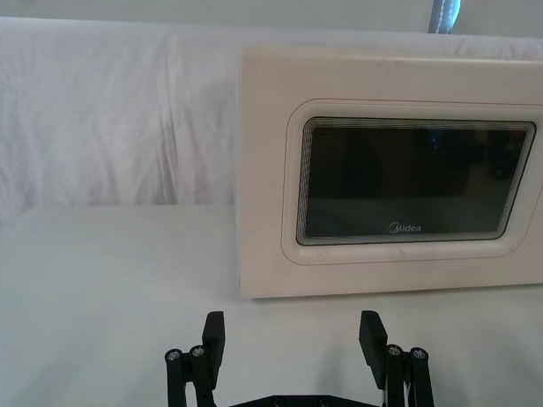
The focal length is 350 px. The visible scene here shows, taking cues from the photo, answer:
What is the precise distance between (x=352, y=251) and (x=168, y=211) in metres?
0.365

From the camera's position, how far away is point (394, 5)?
0.842 m

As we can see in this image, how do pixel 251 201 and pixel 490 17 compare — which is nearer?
pixel 251 201

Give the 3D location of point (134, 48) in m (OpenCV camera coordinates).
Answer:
(-0.235, -0.265, 0.595)

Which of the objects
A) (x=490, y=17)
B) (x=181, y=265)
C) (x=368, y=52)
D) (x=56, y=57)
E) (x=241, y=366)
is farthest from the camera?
(x=490, y=17)

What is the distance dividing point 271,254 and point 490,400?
0.218 m

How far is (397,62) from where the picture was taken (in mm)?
278

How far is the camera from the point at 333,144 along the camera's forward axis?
30.7 cm

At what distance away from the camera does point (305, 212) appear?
33.2 centimetres

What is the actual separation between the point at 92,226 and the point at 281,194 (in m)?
0.373

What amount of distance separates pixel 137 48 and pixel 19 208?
0.383 m

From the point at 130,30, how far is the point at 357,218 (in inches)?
20.20

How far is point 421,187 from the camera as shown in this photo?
34.0 centimetres

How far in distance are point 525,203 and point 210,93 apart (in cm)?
50.6

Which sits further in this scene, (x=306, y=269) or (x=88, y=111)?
(x=88, y=111)

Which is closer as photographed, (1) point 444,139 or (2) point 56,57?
(1) point 444,139

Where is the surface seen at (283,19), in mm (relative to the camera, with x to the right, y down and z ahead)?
(29, -442, 835)

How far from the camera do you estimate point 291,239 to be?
13.36 inches

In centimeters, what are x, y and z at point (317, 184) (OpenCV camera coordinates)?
(4.3, -1.7, 32.2)

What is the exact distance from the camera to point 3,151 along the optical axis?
2.065ft

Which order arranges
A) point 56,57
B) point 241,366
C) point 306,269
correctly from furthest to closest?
point 56,57, point 306,269, point 241,366

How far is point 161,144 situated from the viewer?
2.157ft

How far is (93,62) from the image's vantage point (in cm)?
59.6
